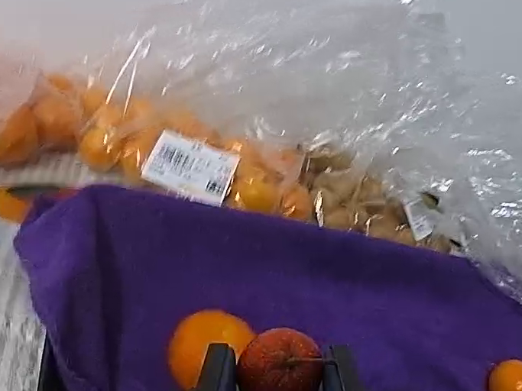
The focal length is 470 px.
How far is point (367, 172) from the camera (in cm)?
35.2
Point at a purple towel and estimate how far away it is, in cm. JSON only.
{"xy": [117, 264], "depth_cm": 22.5}
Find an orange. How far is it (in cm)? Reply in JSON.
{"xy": [206, 327], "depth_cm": 19.1}
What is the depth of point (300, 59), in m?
0.347
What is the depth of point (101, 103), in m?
0.300
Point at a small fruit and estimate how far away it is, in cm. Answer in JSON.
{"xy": [283, 361], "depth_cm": 11.4}
